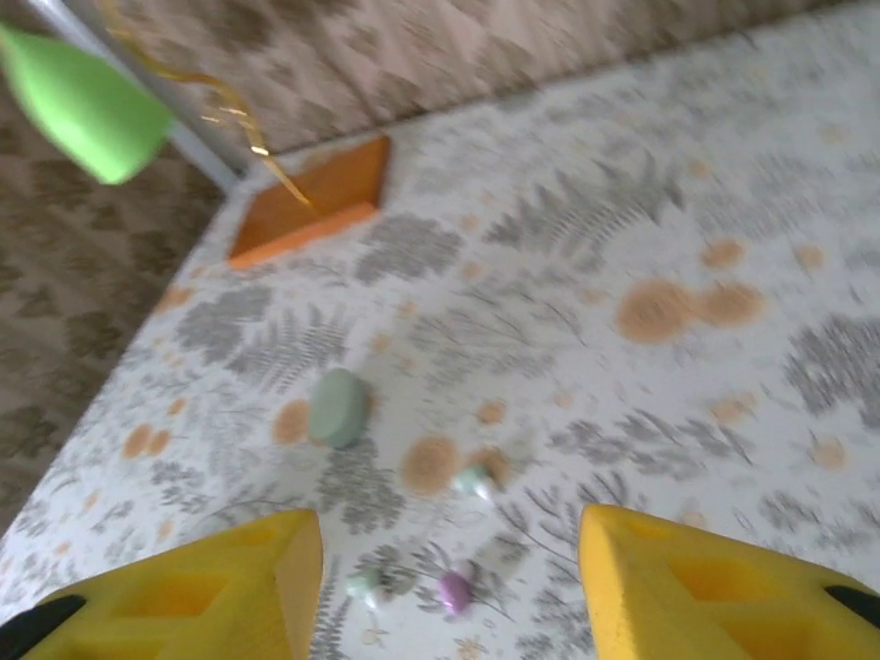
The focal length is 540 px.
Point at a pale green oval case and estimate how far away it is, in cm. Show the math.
Location: (337, 407)
Edges: (326, 444), (350, 373)
Size in pixels = sqrt((350 - 326)^2 + (444 - 373)^2) = 75 px
True size ≈ 5.5 cm
Distance from the camera = focal length * true size / size in pixels = 540 * 5.5 / 75 = 39.6 cm
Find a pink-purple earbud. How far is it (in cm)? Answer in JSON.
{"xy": [455, 591], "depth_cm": 28.4}
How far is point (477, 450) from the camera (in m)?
0.341
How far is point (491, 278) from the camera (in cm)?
42.0
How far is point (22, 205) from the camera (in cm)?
65.0
